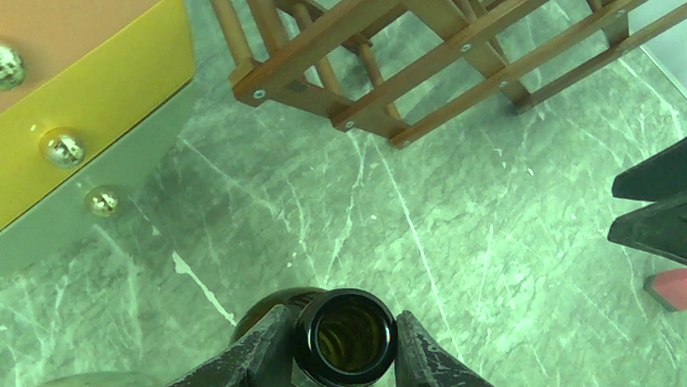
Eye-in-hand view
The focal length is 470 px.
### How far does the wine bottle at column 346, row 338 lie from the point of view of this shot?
139 millimetres

